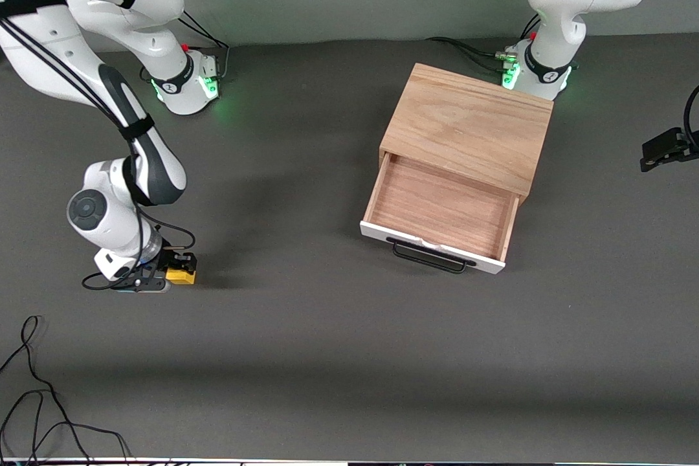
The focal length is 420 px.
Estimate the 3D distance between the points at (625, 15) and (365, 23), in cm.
77.3
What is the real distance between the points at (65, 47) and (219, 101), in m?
0.646
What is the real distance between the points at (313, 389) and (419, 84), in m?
0.765
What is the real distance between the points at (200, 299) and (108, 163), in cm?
42.0
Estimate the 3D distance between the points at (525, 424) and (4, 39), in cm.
117.6
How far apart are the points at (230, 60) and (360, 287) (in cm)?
83.1
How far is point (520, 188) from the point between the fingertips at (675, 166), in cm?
30.3
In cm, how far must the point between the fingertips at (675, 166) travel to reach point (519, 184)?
30.5
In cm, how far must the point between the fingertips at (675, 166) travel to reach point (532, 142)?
33.7
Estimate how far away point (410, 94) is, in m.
1.004
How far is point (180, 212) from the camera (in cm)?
115.5
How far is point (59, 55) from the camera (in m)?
0.637
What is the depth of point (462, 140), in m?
0.954
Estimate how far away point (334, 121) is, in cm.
122.9
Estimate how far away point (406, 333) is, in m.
1.020
